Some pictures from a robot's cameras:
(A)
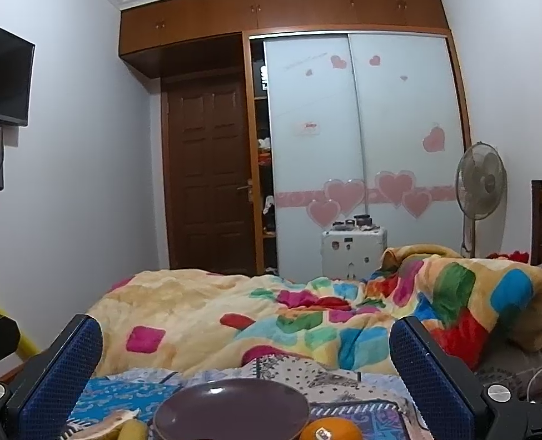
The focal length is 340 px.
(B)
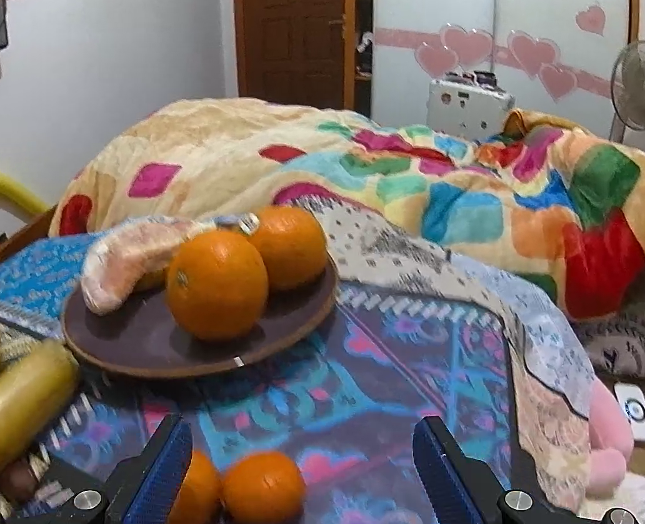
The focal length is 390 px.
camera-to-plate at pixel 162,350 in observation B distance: 0.21 m
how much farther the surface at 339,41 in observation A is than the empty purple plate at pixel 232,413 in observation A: 1.79 m
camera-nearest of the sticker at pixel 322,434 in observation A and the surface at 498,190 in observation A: the sticker at pixel 322,434 in observation A
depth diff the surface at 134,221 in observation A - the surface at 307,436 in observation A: 2.30 m
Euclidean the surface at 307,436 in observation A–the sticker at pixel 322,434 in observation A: 0.02 m
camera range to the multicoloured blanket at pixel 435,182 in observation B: 0.56 m
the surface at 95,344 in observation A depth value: 0.10 m
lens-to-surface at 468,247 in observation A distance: 1.94 m
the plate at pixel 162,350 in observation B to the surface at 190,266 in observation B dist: 0.06 m
